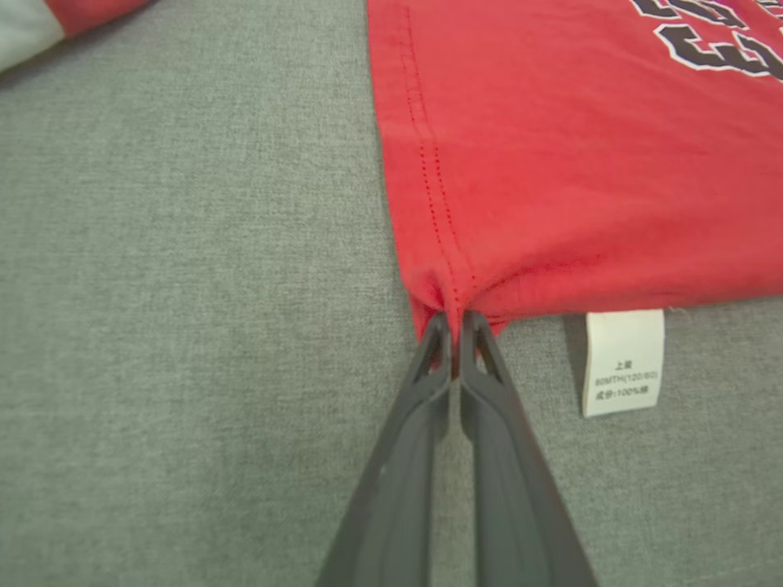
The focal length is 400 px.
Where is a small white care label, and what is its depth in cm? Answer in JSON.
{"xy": [624, 333], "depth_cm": 12.0}
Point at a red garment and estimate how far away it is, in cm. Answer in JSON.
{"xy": [656, 153], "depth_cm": 15.4}
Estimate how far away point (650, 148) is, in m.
0.154
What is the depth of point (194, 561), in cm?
8.8
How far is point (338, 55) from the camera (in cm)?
15.0
